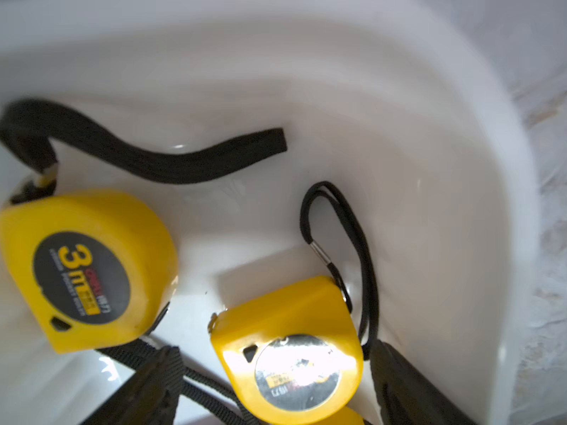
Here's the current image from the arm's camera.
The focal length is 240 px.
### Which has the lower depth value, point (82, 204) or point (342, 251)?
Point (82, 204).

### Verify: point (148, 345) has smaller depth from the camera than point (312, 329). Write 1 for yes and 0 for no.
0

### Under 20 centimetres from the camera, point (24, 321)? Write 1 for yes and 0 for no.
1

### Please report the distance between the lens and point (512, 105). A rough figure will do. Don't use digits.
Ten centimetres.

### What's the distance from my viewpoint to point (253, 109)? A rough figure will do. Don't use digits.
Ten centimetres.

